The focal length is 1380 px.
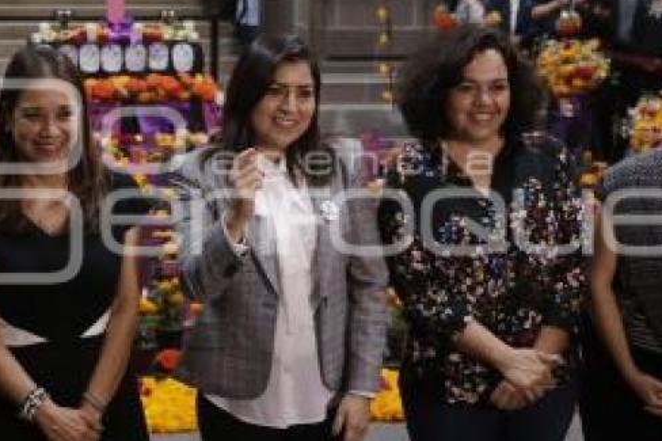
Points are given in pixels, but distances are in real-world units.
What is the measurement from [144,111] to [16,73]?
240 inches

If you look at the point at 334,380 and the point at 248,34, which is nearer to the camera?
the point at 334,380

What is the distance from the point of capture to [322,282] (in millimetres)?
3657

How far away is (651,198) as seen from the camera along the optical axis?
390 cm

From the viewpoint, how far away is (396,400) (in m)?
6.30

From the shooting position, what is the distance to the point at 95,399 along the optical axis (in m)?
3.46

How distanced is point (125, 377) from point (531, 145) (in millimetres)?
1295

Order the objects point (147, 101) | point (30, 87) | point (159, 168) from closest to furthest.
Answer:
point (30, 87), point (159, 168), point (147, 101)

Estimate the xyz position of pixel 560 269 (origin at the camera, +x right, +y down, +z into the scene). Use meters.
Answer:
(0.62, 0.13, 3.79)

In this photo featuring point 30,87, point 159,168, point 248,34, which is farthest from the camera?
point 248,34

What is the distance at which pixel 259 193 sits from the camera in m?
3.64

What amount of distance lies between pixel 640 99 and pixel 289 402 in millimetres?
8068

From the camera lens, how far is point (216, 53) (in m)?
11.4

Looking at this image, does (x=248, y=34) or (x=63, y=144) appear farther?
(x=248, y=34)

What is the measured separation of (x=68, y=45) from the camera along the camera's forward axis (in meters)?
9.73

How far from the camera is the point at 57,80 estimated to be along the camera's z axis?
3.42 meters

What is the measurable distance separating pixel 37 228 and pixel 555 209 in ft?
4.58

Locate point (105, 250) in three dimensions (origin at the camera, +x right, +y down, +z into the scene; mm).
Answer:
(-570, 76, 3452)

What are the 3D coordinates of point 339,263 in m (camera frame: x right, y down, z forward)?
(0.02, 0.12, 3.69)

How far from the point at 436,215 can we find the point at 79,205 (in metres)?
0.96

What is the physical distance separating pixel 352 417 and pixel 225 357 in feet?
1.22

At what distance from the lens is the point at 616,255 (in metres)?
3.94

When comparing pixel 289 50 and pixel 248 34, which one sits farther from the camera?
pixel 248 34
